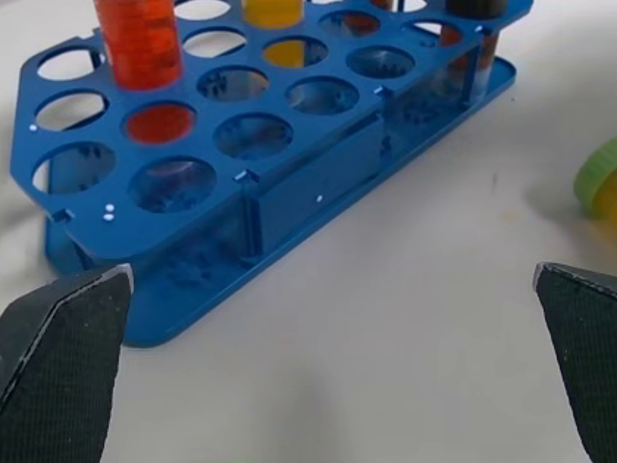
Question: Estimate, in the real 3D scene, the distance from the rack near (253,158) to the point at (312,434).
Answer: 3.7 inches

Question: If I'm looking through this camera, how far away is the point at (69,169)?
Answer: 8.2 inches

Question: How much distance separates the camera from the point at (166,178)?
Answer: 7.6 inches

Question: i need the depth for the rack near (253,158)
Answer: 8.0 inches

